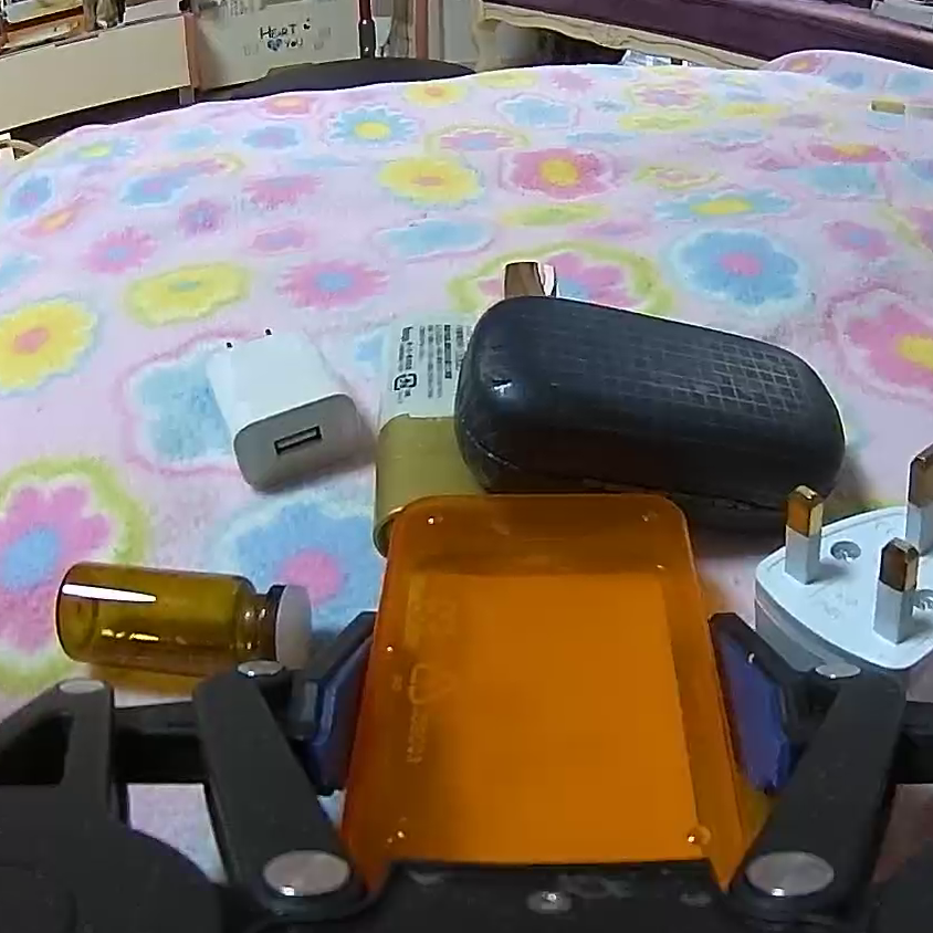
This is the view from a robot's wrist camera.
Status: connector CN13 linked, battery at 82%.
Estimate depth: the white three-pin plug seen at column 876, row 603. Answer in a sentence.

Looking through the camera, the white three-pin plug seen at column 876, row 603 is about 10.9 centimeters away.

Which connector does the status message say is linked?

CN13

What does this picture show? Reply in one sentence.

A black gripper holds a translucent orange tray over a flowery cloth, with a dark case, a white USB charger, a small amber bottle and a white plug nearby.

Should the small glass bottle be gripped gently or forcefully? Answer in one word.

Gently

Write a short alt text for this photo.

A gripper holds an orange plastic tray among small items on a floral blanket.

